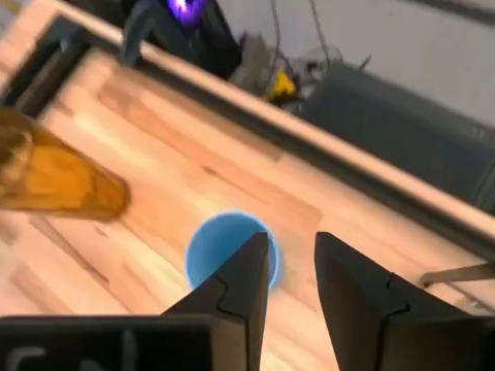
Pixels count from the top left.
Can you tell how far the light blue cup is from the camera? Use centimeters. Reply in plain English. The light blue cup has a depth from the camera of 29.5 cm.
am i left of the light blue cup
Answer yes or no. No
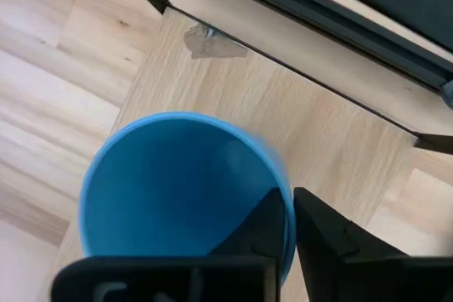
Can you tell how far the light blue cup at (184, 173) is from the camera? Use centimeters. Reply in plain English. The light blue cup has a depth from the camera of 14.6 cm.
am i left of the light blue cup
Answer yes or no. No
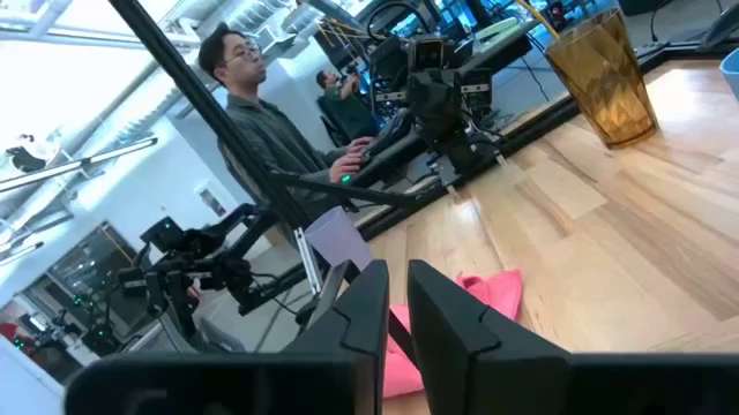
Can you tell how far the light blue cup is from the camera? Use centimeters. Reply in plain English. The light blue cup has a depth from the camera of 34.8 cm.
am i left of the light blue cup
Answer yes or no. Yes
